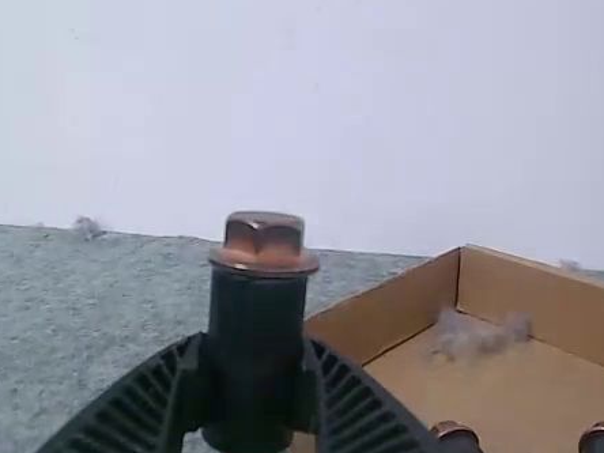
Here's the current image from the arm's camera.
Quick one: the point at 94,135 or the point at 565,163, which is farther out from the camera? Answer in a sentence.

Measured from the camera, the farther of the point at 565,163 and the point at 94,135 is the point at 94,135.

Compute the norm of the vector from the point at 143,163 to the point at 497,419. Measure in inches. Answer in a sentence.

Measured in 3D, the distance from the point at 143,163 to the point at 497,419 is 13.6 inches.

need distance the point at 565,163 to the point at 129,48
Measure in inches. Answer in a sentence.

From the point at 565,163 to the point at 129,48 it is 12.4 inches.

